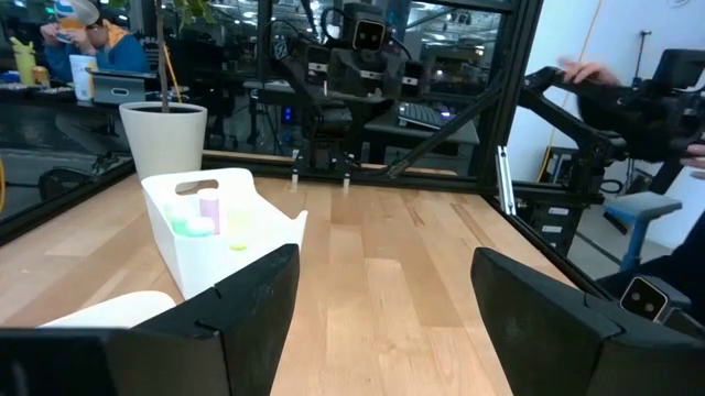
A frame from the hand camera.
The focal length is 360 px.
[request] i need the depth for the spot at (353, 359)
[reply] The depth is 12.3 inches.
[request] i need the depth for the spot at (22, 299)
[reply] The depth is 13.2 inches.
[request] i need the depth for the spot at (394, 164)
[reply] The depth is 30.6 inches.
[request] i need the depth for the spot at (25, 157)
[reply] The depth is 121.2 inches.
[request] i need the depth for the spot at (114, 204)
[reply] The depth is 21.8 inches.
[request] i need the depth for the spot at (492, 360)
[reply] The depth is 12.9 inches.
